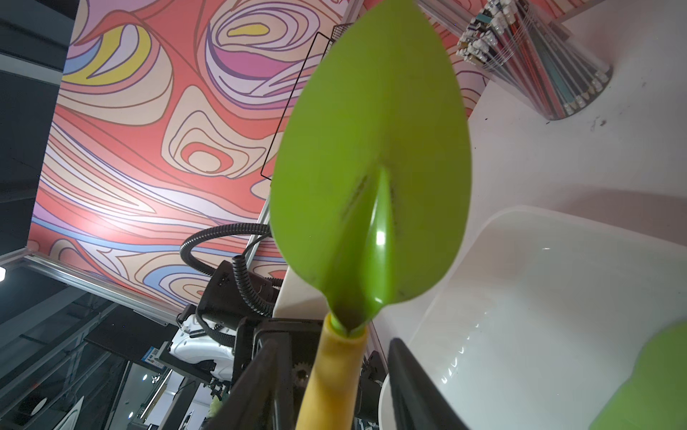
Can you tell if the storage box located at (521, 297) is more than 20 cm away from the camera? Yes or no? Yes
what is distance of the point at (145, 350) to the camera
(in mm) 690 mm
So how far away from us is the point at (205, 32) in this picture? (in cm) 57.6 cm
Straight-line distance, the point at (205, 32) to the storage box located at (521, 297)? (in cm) 79.0 cm
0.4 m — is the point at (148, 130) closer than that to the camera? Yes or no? No
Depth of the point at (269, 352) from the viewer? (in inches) 3.3 in
